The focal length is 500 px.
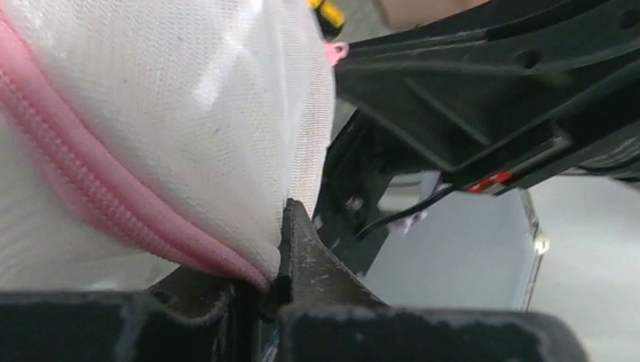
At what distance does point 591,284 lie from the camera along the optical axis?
120.6 centimetres

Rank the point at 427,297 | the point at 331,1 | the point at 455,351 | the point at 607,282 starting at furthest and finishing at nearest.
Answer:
the point at 607,282
the point at 427,297
the point at 331,1
the point at 455,351

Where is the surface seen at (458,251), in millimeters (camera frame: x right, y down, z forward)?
(181, 92, 665)

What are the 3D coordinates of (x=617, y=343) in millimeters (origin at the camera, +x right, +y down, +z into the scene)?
(747, 406, 1294)

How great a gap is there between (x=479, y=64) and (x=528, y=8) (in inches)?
1.17

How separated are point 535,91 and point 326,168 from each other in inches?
10.38

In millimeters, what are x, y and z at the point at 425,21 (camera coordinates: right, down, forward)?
(107, -163, 499)

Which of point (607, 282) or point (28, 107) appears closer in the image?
point (28, 107)

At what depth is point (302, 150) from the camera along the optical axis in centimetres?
16.0

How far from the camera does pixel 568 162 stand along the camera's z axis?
206mm

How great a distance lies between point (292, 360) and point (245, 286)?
0.182 ft

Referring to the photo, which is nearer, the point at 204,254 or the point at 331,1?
the point at 204,254

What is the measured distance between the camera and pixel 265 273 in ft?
0.301

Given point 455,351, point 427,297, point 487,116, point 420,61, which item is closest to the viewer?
point 455,351

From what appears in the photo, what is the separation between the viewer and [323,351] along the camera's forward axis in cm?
3.3

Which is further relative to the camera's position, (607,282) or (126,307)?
(607,282)

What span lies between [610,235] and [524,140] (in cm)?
104.6

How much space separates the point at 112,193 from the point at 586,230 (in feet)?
3.918

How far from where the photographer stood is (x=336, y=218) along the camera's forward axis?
45.1 centimetres

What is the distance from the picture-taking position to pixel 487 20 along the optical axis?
0.631ft

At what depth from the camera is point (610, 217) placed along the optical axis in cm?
106.3

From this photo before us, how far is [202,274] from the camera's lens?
0.088 metres

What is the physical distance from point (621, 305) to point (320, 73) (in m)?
1.291
